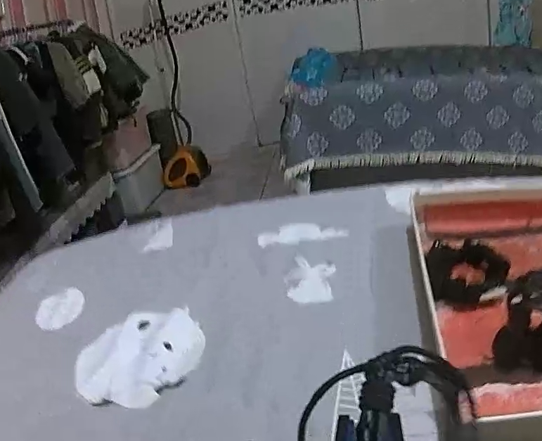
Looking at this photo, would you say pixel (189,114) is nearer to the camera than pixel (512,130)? No
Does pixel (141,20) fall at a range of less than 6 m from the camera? Yes
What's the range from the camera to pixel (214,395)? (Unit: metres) 0.24
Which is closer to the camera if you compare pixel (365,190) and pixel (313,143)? pixel (365,190)
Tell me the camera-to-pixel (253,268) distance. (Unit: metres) 0.36
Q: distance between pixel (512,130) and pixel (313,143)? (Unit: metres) 0.70
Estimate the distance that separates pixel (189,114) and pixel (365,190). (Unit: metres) 3.24
